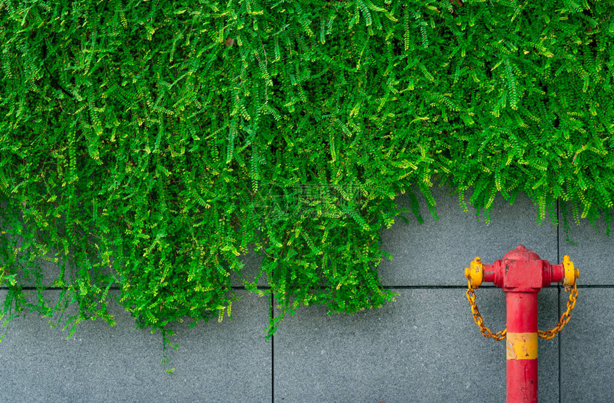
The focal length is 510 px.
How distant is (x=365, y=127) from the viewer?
3.03m

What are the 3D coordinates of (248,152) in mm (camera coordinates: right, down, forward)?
(-356, -294, 3072)

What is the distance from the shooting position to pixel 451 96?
9.82ft

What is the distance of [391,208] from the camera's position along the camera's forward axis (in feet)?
10.3

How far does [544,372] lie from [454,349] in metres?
0.59

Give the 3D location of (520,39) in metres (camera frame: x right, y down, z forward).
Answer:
(1.22, -0.93, 2.90)

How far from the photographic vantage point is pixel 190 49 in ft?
9.79

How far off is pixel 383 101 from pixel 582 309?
1869 mm

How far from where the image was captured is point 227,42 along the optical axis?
9.84 ft

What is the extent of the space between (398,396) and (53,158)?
2664mm

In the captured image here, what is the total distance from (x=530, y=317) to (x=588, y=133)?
45.2 inches

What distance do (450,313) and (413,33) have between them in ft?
5.81

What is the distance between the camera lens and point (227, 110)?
303 cm

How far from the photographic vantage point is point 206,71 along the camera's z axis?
298 centimetres

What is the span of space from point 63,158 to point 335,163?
1646mm

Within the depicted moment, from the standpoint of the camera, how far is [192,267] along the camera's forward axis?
10.1 feet

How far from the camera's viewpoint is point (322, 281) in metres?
3.30

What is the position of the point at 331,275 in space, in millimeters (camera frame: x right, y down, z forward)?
(153, 460, 3148)
